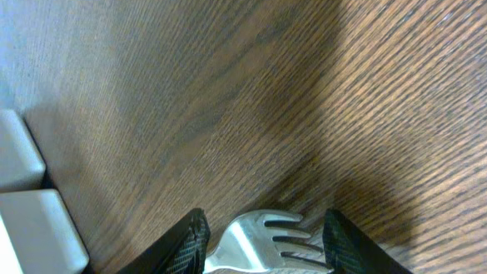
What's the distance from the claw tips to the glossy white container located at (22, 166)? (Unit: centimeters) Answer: 27.4
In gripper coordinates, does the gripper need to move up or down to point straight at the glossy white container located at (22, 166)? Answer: down
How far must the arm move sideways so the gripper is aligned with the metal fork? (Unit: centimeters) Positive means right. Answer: -0.6
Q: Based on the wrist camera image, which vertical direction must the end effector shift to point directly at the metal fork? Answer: down
